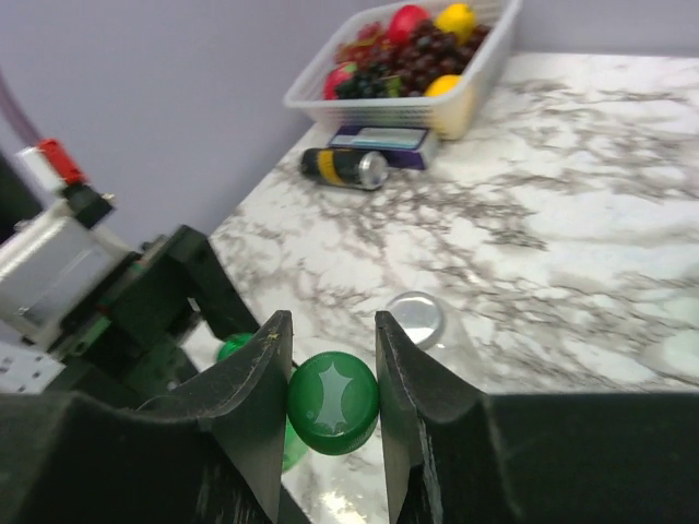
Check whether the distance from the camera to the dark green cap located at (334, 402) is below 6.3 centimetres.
no
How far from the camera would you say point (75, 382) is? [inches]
7.2
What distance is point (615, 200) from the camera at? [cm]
46.7
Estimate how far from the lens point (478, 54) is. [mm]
557
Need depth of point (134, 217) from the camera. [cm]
73.9
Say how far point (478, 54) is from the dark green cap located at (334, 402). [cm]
56.5
